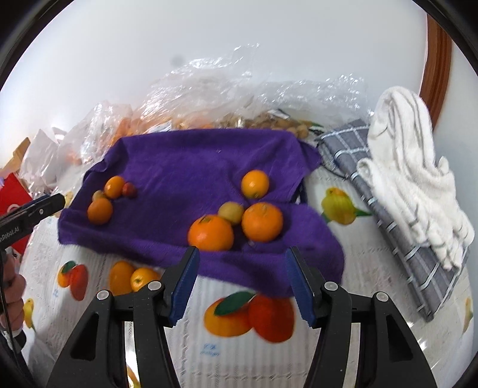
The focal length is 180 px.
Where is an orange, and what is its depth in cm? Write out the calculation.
Position in the image: (263, 221)
Endpoints: (242, 219), (282, 225)
Size in pixels = √((282 − 242)² + (225 − 219)²) = 40 px
True size ≈ 4.0 cm
Distance from the camera = focal length × true size / size in pixels = 180 × 4.0 / 40 = 18.0 cm
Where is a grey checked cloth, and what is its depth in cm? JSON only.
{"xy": [344, 146], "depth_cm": 24.1}
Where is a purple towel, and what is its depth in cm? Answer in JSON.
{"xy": [185, 174], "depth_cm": 25.9}
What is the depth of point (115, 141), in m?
0.288
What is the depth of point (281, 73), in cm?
25.4
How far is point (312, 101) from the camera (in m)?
0.236
